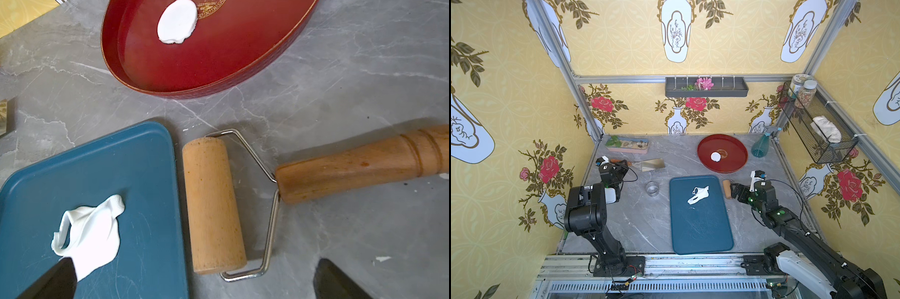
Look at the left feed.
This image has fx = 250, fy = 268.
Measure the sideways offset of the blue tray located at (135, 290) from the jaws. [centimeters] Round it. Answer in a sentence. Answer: For the fingers to line up with the blue tray located at (135, 290), the hand should shift 5 centimetres left.
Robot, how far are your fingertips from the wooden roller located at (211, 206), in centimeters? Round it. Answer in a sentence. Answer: The straight-line distance between the gripper tips and the wooden roller located at (211, 206) is 9 centimetres.
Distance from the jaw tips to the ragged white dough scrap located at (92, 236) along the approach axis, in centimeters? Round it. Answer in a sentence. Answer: Only counting the approach direction, the ragged white dough scrap located at (92, 236) is forward of the fingertip plane by 11 centimetres.
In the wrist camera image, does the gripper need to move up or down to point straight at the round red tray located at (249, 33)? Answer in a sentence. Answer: In the camera picture, the jaws need to travel toward the round red tray located at (249, 33) by going up.
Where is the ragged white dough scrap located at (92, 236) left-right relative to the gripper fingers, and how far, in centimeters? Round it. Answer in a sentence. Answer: I need to move sideways to line up with the ragged white dough scrap located at (92, 236), and the move is 10 centimetres left.
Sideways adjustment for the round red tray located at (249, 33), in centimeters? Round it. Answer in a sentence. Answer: The TCP must translate sideways to align with the round red tray located at (249, 33), by 6 centimetres right.
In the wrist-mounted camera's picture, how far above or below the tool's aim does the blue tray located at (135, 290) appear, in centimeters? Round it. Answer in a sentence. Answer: In the eye-in-hand camera, the up/down gap between the gripper's aim and the blue tray located at (135, 290) is 13 centimetres down.
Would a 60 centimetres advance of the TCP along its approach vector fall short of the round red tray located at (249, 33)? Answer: nope
